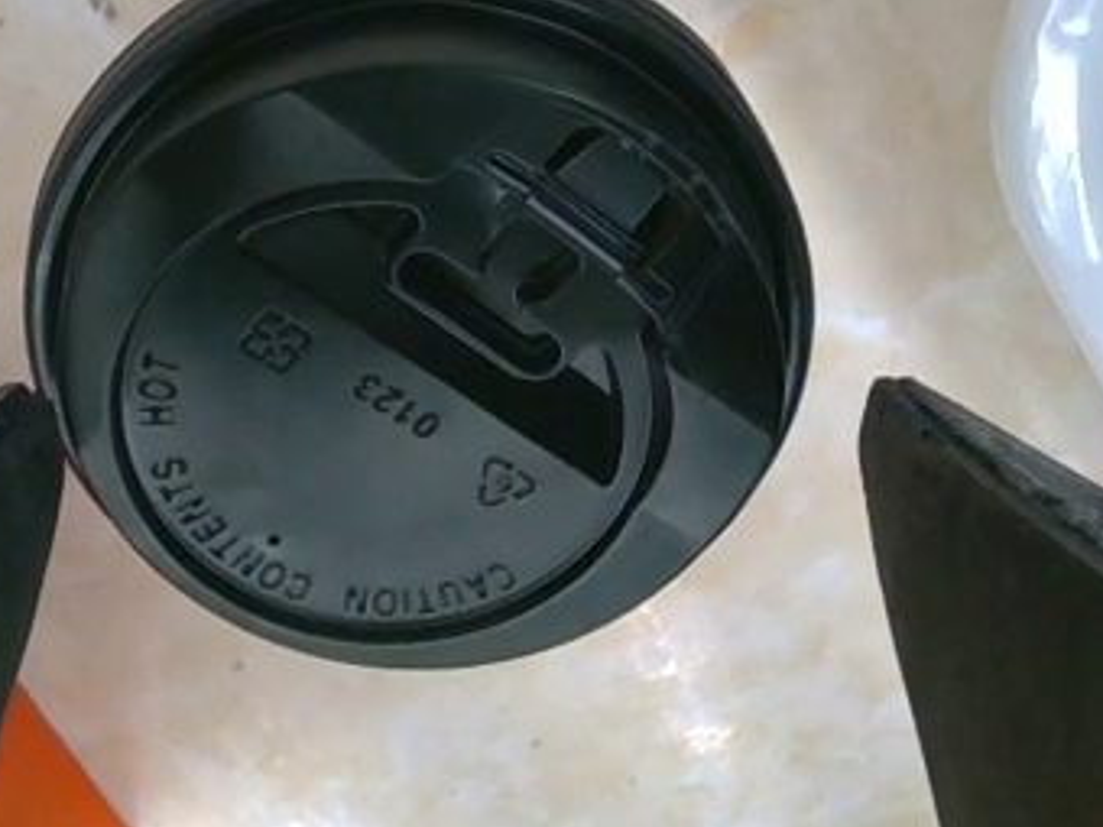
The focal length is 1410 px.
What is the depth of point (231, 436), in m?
0.141
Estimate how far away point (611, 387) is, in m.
0.140
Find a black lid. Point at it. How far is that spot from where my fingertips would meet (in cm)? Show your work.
Where the fingertips would meet: pixel (460, 408), depth ≈ 14.9 cm
Black lid: pixel (423, 277), depth ≈ 13.6 cm
Forward = object depth - fingertip depth = 13.6 - 14.9 = -1.3 cm
Right of the fingertips ≈ -0.3 cm
Down from the fingertips ≈ -1.4 cm
Total distance = sqrt(forward^2 + right^2 + down^2) = sqrt((-1.3)^2 + (-0.3)^2 + (-1.4)^2) = 1.9 cm
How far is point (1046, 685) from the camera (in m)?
0.102
